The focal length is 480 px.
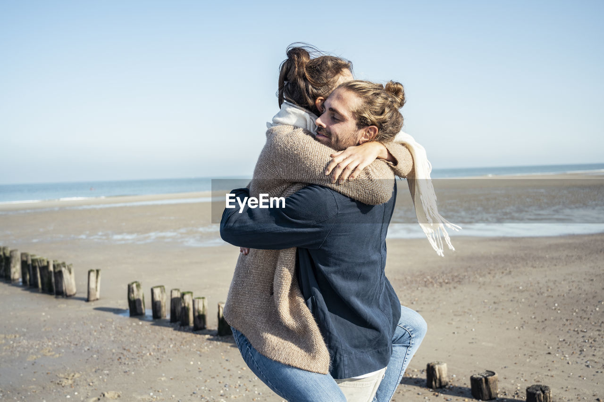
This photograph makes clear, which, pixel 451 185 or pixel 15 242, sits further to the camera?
pixel 451 185

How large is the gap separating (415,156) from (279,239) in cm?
94

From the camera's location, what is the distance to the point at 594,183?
127ft

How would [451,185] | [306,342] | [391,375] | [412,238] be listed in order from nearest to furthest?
[306,342] → [391,375] → [412,238] → [451,185]

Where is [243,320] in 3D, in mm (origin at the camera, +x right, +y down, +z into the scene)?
(-279, 571, 2291)

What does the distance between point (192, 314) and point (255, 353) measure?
225 inches

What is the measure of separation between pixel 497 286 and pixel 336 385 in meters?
7.93

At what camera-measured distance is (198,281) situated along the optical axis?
10.3 meters

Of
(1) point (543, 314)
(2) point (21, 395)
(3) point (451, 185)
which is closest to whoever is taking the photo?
(2) point (21, 395)

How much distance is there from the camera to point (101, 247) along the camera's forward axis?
15453 mm

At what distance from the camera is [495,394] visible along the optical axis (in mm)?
4859

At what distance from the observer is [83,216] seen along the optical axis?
86.8 feet

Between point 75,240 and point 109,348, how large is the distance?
39.0 ft

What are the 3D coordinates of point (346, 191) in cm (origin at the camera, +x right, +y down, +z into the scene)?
(19, -4, 209)

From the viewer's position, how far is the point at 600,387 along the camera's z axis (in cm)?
502

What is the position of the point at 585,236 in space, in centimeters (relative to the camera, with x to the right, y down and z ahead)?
(858, 107, 1448)

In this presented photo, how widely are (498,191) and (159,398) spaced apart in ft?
110

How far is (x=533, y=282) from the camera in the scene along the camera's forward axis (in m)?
9.29

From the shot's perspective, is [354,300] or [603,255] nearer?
[354,300]

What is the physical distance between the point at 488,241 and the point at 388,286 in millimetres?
12657

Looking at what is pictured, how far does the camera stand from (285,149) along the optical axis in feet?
6.96

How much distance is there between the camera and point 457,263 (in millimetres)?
11328

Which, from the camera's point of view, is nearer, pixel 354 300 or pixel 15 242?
pixel 354 300
